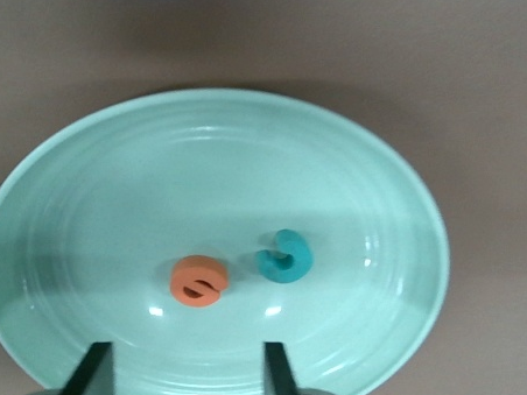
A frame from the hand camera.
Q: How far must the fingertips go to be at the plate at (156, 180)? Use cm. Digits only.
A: 7
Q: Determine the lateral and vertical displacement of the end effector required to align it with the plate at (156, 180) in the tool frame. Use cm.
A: 1 to the left / 7 up
